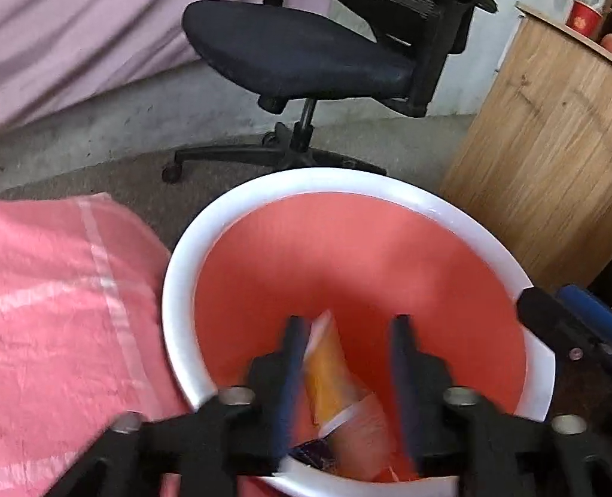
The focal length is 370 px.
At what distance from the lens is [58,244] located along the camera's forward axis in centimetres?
20.1

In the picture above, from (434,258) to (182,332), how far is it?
0.242m

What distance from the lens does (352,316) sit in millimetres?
422

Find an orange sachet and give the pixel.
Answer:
(328, 369)

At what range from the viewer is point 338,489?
0.146 m

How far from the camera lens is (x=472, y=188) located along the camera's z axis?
0.714 metres

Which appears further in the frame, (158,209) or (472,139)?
(158,209)

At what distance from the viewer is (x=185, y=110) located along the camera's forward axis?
1.046 metres

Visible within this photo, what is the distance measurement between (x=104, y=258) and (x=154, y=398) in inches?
4.04

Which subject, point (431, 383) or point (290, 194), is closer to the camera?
point (431, 383)

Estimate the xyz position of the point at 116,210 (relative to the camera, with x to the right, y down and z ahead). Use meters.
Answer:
(-0.159, -0.030, 0.277)

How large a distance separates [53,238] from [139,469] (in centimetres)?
20.1

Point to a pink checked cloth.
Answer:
(14, 309)

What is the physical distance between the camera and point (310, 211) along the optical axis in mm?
328

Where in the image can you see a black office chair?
(343, 40)

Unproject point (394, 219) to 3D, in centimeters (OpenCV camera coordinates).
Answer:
(8.4, -2.7, 34.0)

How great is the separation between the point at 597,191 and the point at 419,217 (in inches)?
17.67

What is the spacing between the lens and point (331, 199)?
0.331 metres

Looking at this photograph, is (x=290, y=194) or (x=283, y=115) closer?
(x=290, y=194)

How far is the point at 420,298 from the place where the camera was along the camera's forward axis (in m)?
0.359
